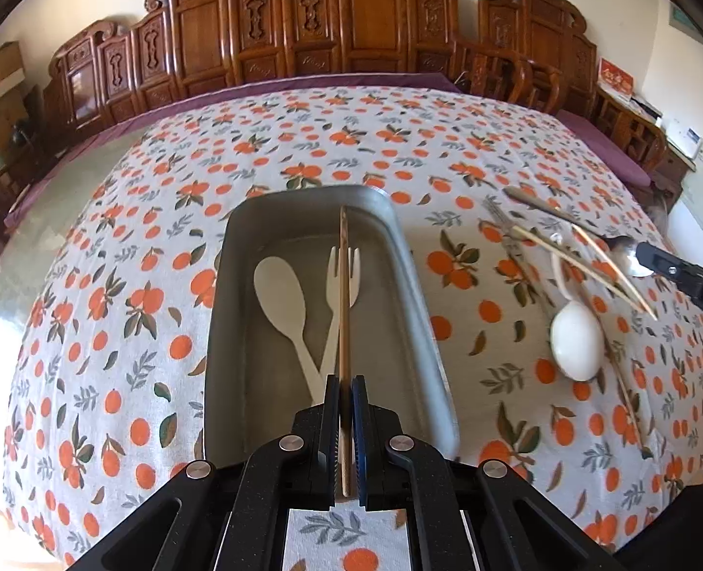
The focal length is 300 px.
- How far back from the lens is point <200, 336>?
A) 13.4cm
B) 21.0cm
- B
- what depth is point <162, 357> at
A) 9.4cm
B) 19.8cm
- B
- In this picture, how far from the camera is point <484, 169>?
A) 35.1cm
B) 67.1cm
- A
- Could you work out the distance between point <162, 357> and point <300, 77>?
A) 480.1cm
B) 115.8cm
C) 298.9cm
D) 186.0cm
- B
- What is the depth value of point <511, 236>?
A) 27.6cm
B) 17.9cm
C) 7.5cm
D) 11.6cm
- A
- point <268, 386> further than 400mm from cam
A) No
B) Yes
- A
